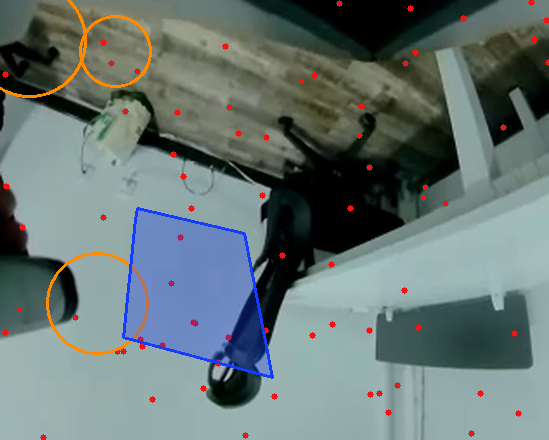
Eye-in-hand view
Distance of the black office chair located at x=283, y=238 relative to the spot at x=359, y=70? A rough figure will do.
72 cm
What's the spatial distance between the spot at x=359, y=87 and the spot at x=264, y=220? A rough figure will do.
67 cm
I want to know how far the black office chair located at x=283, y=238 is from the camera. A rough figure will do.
104 cm
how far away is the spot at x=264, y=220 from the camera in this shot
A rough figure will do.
111 cm
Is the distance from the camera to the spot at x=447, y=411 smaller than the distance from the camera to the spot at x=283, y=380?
yes
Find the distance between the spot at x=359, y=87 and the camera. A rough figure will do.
93 cm
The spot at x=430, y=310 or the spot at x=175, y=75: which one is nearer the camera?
the spot at x=430, y=310
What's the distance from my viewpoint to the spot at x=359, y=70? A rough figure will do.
86 cm
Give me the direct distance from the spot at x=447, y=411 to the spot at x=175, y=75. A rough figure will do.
187 cm
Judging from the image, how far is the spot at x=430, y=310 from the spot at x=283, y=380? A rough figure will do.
79 cm
